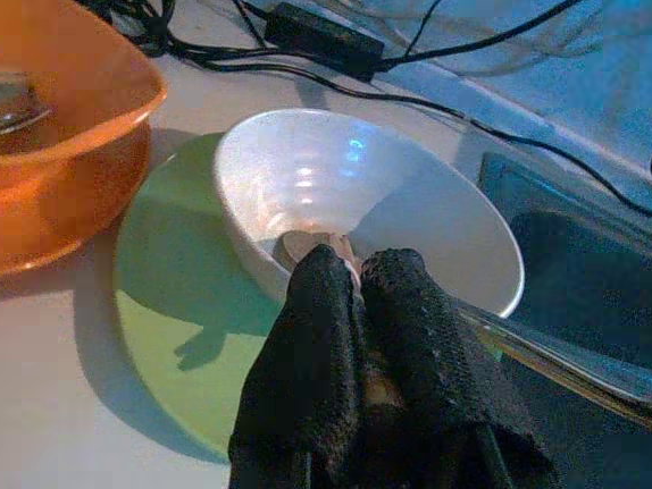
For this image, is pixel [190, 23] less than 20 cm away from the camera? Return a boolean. false
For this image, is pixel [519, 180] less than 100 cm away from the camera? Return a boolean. true
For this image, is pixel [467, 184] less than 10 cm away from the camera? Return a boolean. false
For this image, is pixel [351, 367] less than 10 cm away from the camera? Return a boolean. true
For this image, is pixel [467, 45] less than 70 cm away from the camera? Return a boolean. true
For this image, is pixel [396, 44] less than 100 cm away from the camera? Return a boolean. true
